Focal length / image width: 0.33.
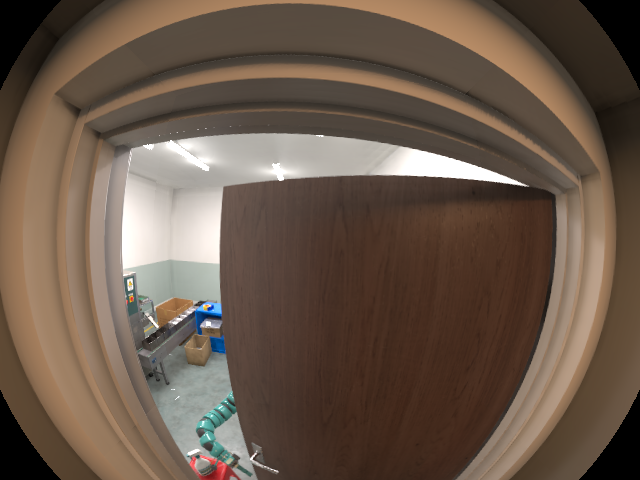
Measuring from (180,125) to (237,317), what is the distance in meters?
0.465

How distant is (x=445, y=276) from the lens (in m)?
0.335

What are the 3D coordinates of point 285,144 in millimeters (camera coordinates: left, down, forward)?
(398, -1102, 2267)

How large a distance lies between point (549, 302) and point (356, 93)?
520 mm

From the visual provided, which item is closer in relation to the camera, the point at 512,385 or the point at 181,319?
the point at 512,385

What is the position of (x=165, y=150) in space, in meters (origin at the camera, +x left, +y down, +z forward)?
(2.021, -1.171, 2.100)

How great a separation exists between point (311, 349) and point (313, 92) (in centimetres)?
45.8

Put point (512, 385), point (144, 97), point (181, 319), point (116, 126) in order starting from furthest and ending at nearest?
point (181, 319), point (512, 385), point (116, 126), point (144, 97)

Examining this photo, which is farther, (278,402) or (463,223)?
(278,402)

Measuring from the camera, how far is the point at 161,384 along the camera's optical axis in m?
1.640

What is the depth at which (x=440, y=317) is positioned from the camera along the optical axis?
0.336 metres

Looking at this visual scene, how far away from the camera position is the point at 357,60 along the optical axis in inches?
5.32

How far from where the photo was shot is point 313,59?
13.1 centimetres

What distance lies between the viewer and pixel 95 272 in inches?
6.15

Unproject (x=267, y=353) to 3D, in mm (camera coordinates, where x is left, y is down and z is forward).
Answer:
(131, 282, 468)

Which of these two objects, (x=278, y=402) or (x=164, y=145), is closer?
(x=278, y=402)

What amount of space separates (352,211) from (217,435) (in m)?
2.262

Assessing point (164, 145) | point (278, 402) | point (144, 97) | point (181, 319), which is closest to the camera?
point (144, 97)

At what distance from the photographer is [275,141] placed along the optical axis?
7.146 feet

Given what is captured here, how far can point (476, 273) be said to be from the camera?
31.3cm

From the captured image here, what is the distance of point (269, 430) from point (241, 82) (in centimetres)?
83.1

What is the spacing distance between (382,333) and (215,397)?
2472mm

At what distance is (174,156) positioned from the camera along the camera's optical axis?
235.6cm
